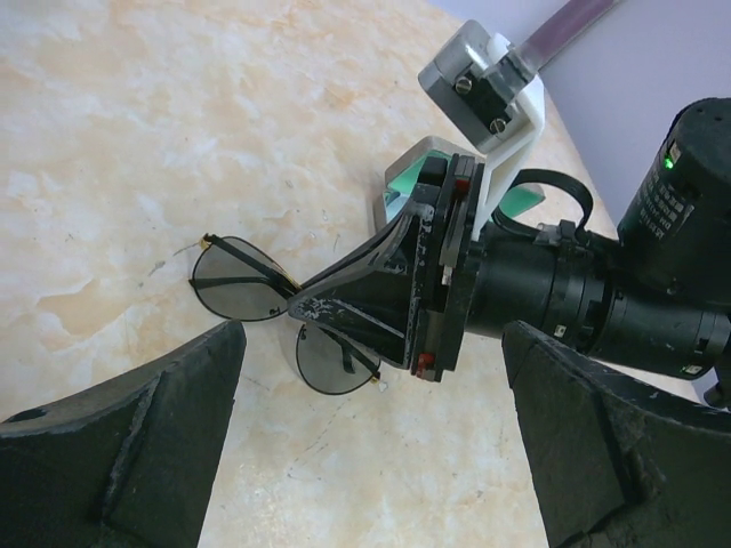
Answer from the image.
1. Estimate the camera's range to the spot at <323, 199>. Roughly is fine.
0.38 meters
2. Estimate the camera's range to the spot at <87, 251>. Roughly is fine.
0.25 meters
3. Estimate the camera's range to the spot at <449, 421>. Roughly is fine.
0.36 meters
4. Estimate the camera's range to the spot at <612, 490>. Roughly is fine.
0.08 meters
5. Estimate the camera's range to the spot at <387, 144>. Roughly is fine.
0.47 meters
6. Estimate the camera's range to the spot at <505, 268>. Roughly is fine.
0.20 meters
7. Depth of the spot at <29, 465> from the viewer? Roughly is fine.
0.06 meters
